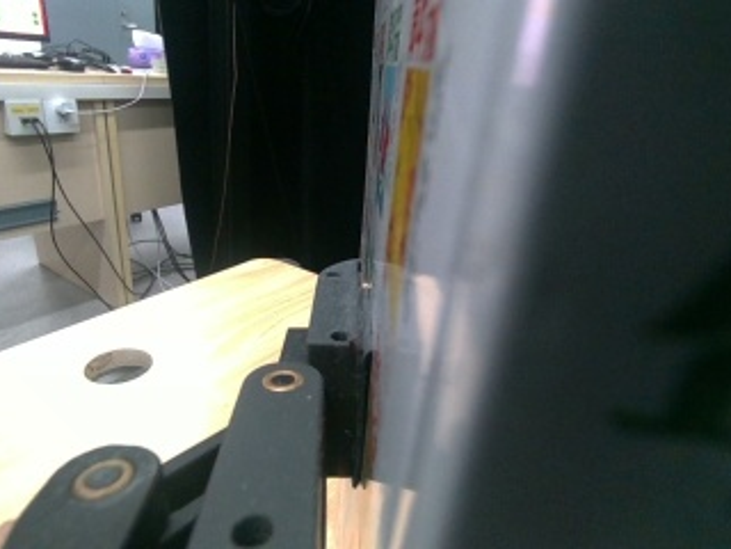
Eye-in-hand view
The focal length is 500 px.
Looking at this photo, is the spot at pixel x=227, y=415 or the spot at pixel x=245, y=415 farther from where the picture was taken? Tell me briefly. -> The spot at pixel x=227, y=415 is further away.
So how far away from us is the spot at pixel x=158, y=81 in this picture? Tell me briefly. -> 147.1 centimeters, roughly.
How far does the spot at pixel x=261, y=390 lie from the point of view of this shot? Tell me briefly. -> 7.8 centimeters from the camera.
The spot at pixel x=60, y=191 is how far from the camera? Tell me briefly. -> The spot at pixel x=60, y=191 sits about 132.0 centimeters away.
